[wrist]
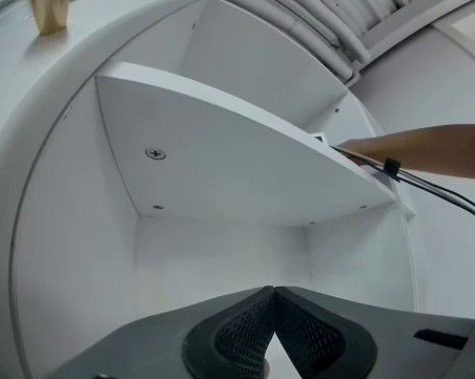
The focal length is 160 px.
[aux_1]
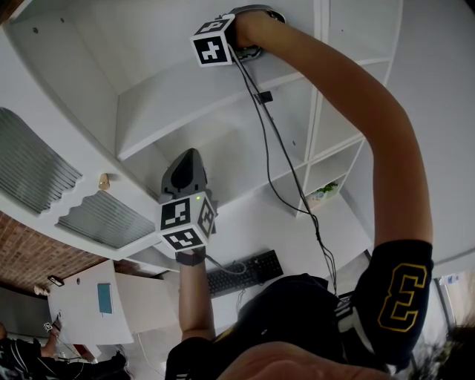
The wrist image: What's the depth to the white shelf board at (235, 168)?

0.136 meters

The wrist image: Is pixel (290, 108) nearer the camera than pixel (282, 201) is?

no

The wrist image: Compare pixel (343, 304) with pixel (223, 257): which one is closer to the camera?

pixel (343, 304)

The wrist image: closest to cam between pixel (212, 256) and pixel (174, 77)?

pixel (174, 77)

